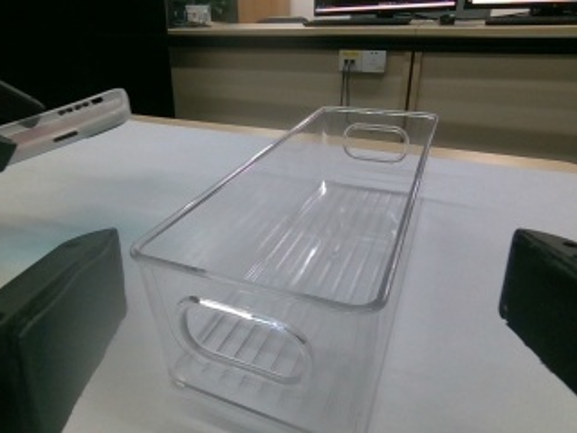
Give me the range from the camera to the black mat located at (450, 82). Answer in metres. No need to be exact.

Black mat not visible

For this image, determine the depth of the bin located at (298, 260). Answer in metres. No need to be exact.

0.3 metres

